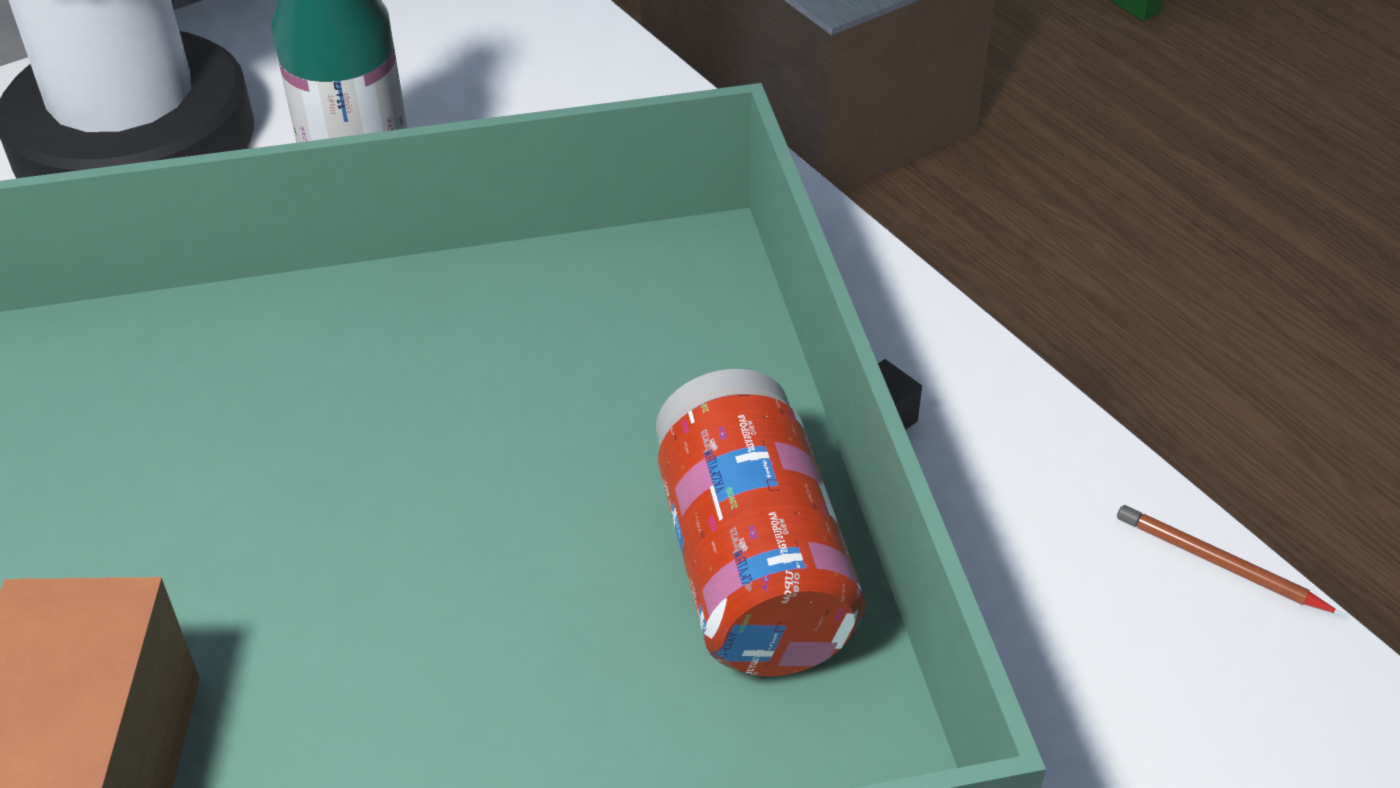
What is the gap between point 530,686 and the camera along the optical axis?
0.650 m

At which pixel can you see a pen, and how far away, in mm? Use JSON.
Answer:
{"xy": [1223, 559], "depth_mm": 688}

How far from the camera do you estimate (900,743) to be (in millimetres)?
630

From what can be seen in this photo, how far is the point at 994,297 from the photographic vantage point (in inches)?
69.10

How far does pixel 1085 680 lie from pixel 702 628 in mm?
155

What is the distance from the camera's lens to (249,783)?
620mm

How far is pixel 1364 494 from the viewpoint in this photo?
1.554 meters

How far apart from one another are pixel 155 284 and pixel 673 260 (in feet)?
0.841

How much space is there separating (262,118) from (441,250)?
0.165 metres

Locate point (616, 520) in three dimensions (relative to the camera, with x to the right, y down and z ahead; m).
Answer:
(-0.036, 0.054, 0.710)

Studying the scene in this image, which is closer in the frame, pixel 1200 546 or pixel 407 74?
pixel 1200 546

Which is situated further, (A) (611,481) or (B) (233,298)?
(B) (233,298)

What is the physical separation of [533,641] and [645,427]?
127mm

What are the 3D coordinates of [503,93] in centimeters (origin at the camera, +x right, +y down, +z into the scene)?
(-11.2, -17.1, 94.2)

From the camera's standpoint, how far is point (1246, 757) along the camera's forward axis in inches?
24.72

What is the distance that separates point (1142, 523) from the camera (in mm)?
703

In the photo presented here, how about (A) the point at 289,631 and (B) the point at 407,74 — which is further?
(B) the point at 407,74

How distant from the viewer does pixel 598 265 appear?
2.723 feet
